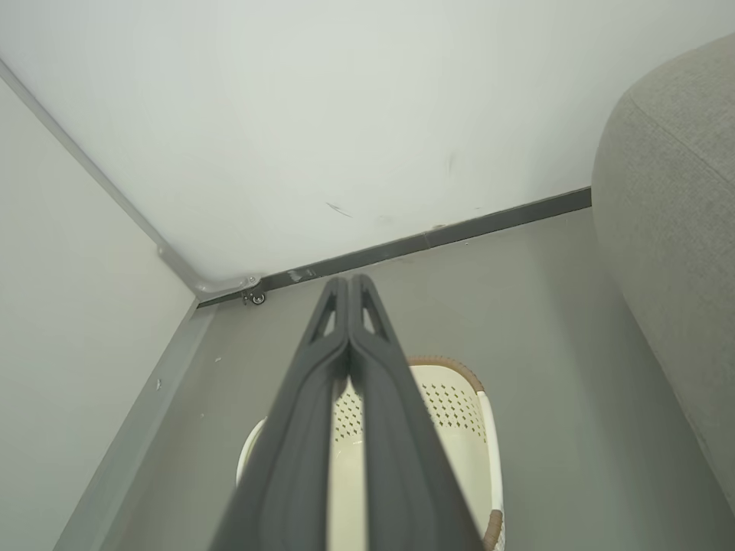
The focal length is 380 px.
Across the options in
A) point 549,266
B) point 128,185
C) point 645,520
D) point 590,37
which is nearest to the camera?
point 645,520

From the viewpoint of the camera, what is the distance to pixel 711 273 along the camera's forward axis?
12.08 inches

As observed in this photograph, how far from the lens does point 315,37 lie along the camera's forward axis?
683 millimetres

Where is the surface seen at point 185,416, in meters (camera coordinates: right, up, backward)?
(-0.445, -0.345, -0.860)

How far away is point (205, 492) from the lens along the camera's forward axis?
26.92 inches

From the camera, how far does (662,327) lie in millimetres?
391

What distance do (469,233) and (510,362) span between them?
35.6 centimetres

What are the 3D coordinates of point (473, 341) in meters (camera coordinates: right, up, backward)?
(0.196, -0.123, -0.717)

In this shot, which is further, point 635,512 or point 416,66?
point 416,66

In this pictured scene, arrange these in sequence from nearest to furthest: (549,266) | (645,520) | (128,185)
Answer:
(645,520) → (549,266) → (128,185)

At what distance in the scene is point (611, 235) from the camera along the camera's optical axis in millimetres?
497

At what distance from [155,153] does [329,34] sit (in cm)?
49.6

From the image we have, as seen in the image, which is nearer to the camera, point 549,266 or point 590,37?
point 590,37

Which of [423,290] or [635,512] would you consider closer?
[635,512]

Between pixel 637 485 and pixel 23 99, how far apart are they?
1327 millimetres

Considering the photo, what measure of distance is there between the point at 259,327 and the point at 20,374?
0.52 m

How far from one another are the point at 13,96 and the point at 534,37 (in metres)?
1.05

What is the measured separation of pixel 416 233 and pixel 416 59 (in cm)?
37.2

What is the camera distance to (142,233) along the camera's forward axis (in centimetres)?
99.2

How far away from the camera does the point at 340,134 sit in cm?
79.7

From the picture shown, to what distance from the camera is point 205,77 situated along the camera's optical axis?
74.8 centimetres

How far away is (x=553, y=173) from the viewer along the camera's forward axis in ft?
2.65

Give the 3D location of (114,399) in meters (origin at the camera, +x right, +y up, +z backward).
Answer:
(-0.586, -0.285, -0.796)
